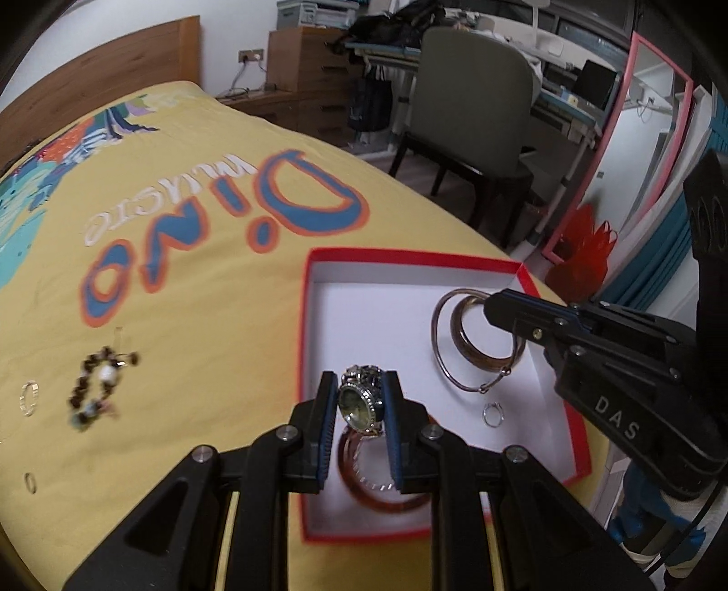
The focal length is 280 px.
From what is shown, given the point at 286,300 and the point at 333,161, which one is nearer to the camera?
the point at 286,300

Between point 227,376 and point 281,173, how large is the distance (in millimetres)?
287

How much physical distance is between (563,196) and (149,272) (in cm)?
146.0

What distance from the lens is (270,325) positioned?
0.207 meters

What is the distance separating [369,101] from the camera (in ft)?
3.974

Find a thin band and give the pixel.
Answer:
(30, 398)

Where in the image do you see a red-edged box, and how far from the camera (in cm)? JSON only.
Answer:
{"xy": [553, 403], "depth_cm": 18.2}

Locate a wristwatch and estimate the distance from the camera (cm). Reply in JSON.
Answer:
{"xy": [360, 400], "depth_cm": 11.2}

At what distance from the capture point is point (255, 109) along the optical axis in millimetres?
1101

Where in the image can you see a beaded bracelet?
[98, 387]

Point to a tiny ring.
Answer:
(31, 482)

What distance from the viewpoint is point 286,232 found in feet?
0.877

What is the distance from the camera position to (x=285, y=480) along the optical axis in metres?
0.062

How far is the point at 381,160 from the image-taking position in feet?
5.057

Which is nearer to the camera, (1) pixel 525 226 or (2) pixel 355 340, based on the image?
(2) pixel 355 340

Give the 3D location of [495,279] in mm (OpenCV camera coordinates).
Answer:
(132, -26, 250)

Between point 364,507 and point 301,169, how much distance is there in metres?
0.399

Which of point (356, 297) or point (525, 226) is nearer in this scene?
point (356, 297)

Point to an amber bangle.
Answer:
(387, 500)

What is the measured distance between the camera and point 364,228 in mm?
290

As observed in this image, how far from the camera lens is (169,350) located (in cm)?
17.9

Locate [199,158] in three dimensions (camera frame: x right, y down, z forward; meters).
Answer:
(-0.278, -0.256, 0.376)

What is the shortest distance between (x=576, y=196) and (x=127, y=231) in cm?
155.0
